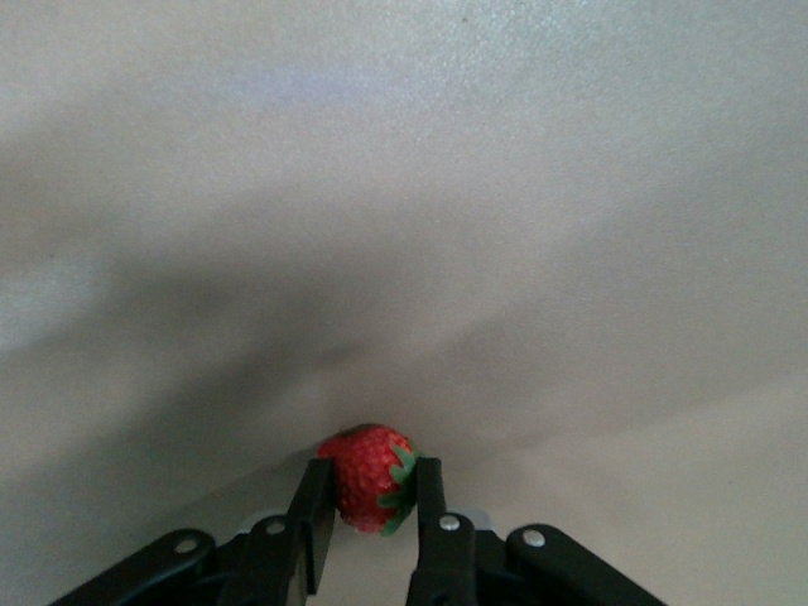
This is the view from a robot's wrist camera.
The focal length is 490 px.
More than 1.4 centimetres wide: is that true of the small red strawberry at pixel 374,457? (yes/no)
Yes

